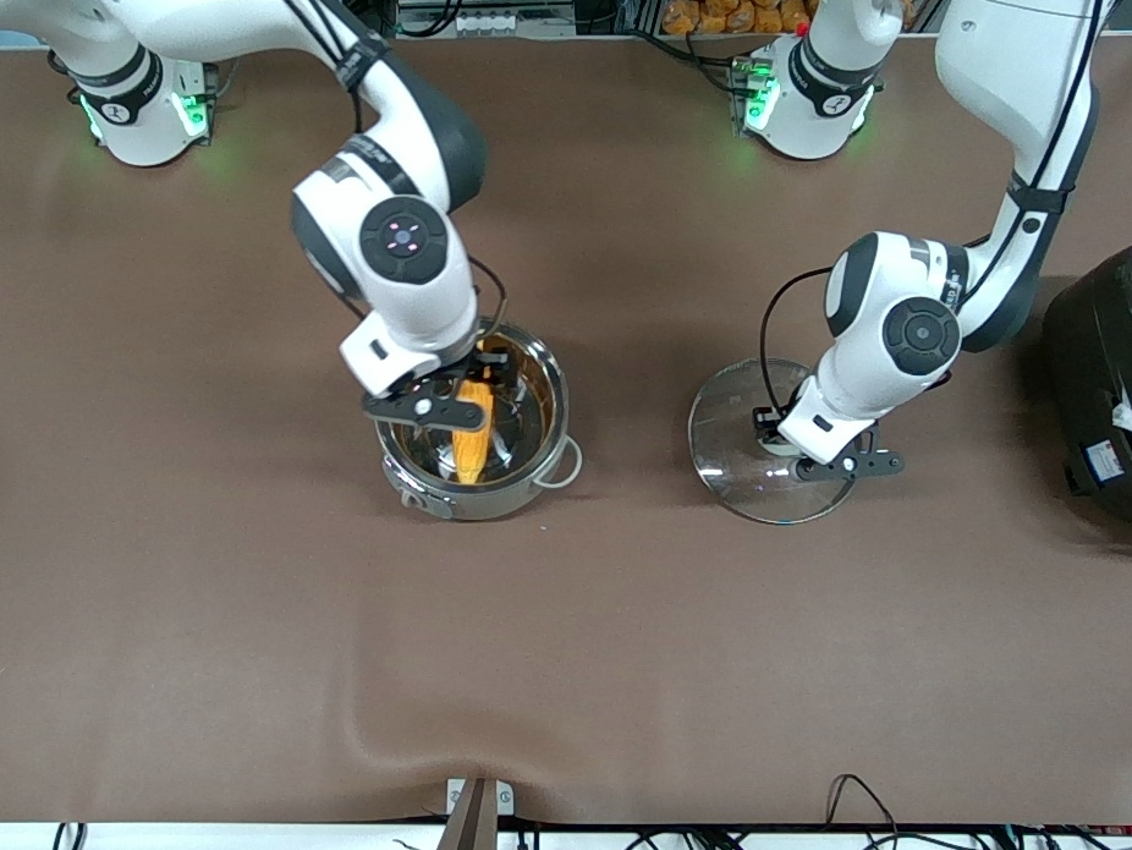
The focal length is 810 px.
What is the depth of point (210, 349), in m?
1.168
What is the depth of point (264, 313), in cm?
118.8
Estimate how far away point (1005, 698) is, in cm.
98.2
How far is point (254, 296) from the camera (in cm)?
120.0
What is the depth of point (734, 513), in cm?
106.7
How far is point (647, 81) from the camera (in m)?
1.312
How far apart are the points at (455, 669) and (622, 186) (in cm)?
76.0
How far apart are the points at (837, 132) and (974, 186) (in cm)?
23.8
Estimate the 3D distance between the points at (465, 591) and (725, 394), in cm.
45.1
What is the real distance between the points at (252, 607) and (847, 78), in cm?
107.3
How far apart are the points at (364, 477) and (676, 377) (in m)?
0.458
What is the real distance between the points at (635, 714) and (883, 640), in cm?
32.8
